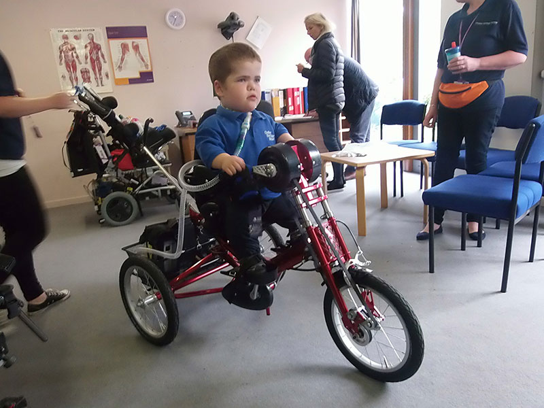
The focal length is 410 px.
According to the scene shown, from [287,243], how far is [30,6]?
360 centimetres

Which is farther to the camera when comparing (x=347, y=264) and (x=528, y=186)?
(x=528, y=186)

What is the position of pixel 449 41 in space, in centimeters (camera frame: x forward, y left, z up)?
(218, -94, 86)

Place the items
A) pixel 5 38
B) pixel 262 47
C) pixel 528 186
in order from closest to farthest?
pixel 528 186 → pixel 5 38 → pixel 262 47

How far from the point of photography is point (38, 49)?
3.72 m

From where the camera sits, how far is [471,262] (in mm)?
2121

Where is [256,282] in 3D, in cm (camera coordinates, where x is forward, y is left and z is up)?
(136, 5, -26)

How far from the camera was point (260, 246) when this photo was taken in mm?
1451

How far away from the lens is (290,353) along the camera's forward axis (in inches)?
59.7

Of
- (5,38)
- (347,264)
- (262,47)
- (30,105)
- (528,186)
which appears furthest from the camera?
(262,47)

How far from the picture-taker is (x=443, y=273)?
79.8 inches

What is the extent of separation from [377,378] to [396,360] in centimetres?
12

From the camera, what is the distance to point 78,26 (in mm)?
3818

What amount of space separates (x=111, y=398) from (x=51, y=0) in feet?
12.1

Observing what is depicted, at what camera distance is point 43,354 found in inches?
64.9

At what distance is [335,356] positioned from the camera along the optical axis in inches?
58.2

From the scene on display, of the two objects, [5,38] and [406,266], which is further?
[5,38]

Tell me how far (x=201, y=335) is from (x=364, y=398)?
0.71m

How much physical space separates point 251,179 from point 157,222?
2.20m

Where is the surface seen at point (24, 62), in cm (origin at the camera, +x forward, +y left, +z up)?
(370, 222, 127)

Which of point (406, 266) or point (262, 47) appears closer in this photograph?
point (406, 266)

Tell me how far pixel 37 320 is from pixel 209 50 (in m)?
3.23

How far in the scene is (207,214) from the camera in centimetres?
147
